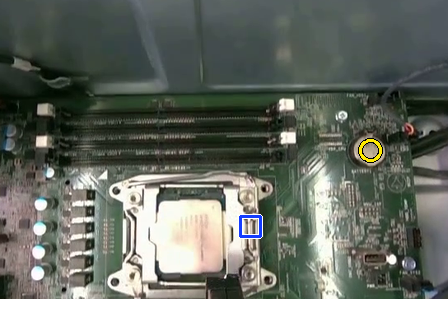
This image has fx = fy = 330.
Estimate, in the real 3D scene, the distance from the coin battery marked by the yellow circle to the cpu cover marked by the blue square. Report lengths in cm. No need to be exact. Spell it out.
Nine centimetres

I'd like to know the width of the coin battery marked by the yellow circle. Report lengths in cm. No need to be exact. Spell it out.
Two centimetres

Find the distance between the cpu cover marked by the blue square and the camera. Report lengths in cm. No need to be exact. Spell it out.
Twenty centimetres

